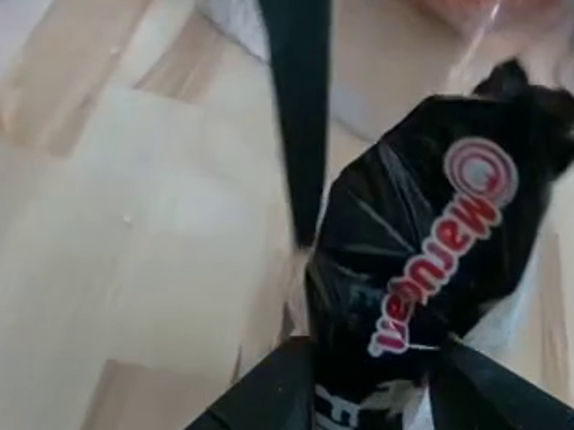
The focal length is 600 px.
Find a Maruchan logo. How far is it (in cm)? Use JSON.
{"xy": [480, 167], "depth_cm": 9.9}
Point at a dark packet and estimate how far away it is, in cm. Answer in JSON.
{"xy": [438, 198], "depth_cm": 9.9}
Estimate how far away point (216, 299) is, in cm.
22.8
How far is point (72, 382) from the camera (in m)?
0.201
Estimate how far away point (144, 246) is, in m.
0.234
